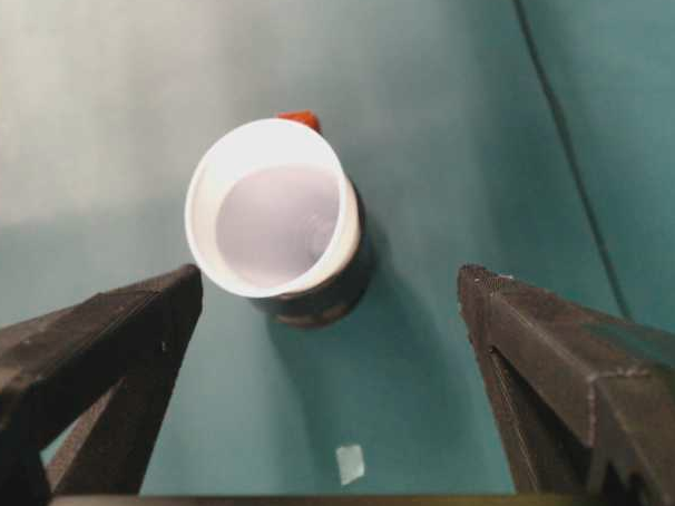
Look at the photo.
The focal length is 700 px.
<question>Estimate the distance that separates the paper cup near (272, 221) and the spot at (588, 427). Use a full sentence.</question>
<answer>The real-world distance between the paper cup near (272, 221) and the spot at (588, 427) is approximately 299 mm.</answer>
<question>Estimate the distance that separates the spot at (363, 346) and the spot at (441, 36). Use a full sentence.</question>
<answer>The real-world distance between the spot at (363, 346) and the spot at (441, 36) is approximately 201 mm.</answer>
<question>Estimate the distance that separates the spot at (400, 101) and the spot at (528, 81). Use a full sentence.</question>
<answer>The real-world distance between the spot at (400, 101) and the spot at (528, 81) is approximately 76 mm.</answer>
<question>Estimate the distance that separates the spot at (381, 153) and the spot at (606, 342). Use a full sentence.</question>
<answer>The real-world distance between the spot at (381, 153) and the spot at (606, 342) is approximately 338 mm.</answer>
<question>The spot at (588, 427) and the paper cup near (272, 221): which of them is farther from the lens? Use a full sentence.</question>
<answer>In this photo, of the spot at (588, 427) and the paper cup near (272, 221), the more distant one is the paper cup near (272, 221).</answer>
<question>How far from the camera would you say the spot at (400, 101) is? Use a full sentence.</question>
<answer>In this image, the depth of the spot at (400, 101) is roughly 417 mm.</answer>
